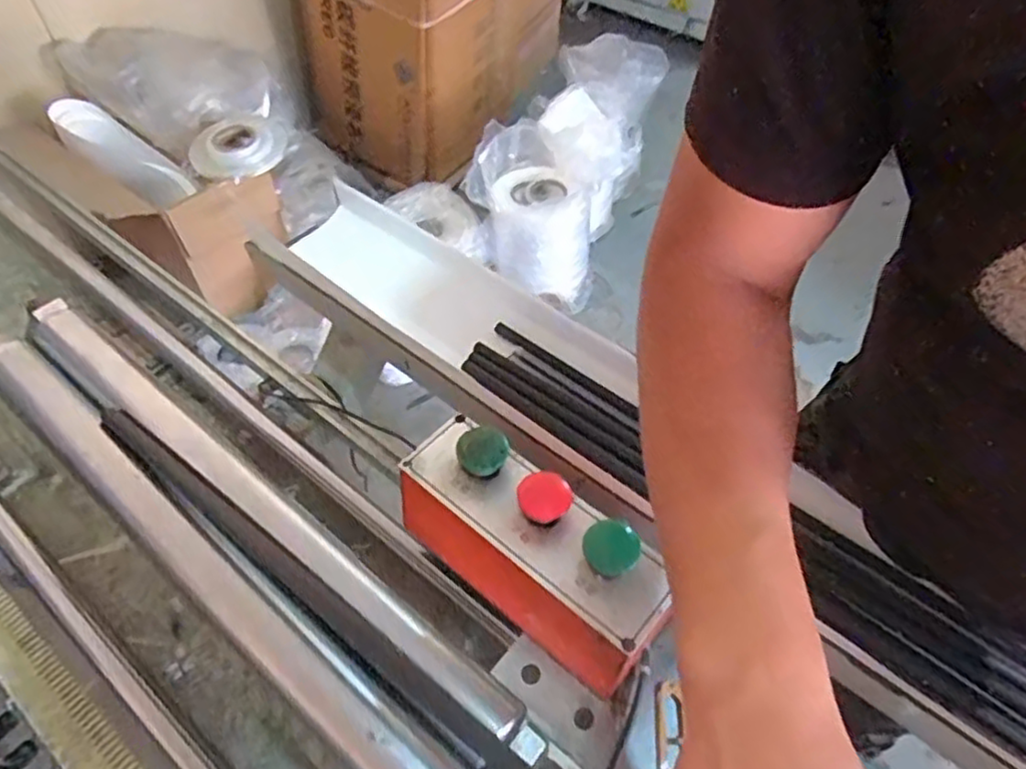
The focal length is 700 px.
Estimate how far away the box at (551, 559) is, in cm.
53.4
